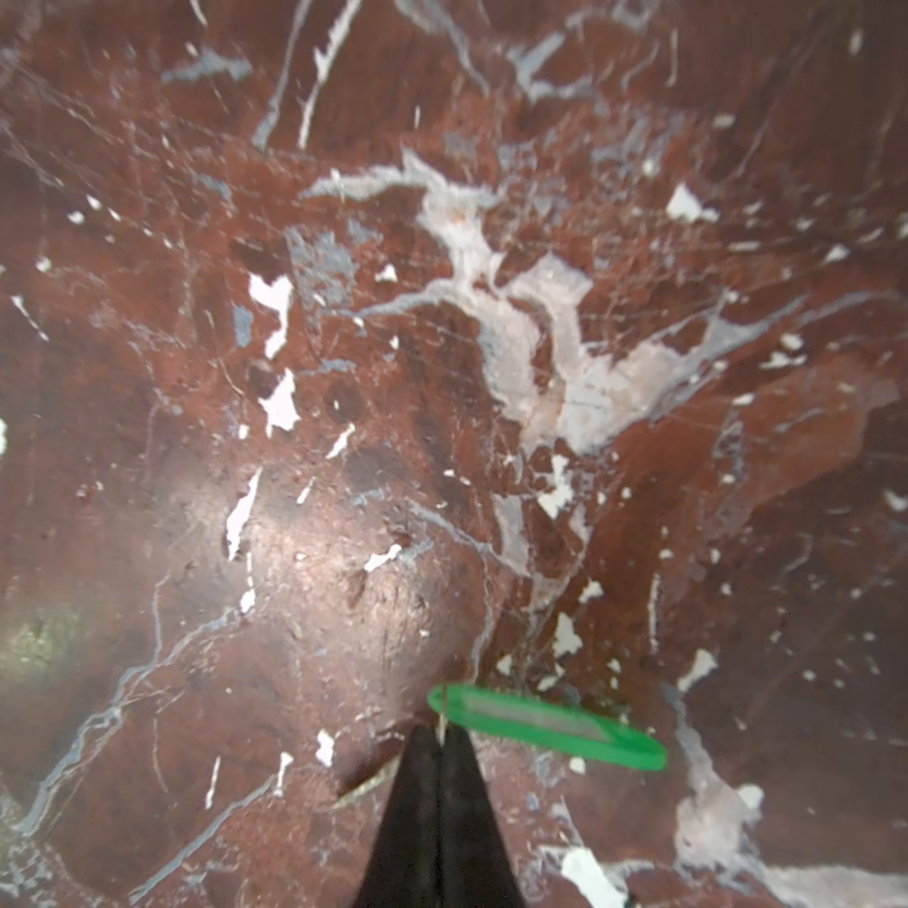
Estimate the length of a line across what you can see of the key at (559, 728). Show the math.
Actual span ≈ 5.4 cm
Opposite edges: (427, 696), (666, 754)
Span in the image = √((666 - 427)² + (754 - 696)²) = 246 px
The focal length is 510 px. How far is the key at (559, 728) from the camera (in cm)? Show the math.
Distance from the camera = focal length · actual span / span in the image = 510 · 5.4 / 246 = 11.2 cm
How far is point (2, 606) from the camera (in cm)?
14.5
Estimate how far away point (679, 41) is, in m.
0.096
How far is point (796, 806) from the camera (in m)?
0.110
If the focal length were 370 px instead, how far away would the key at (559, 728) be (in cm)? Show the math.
Distance from the camera = focal length · actual span / span in the image = 370 · 5.4 / 246 = 8.1 cm
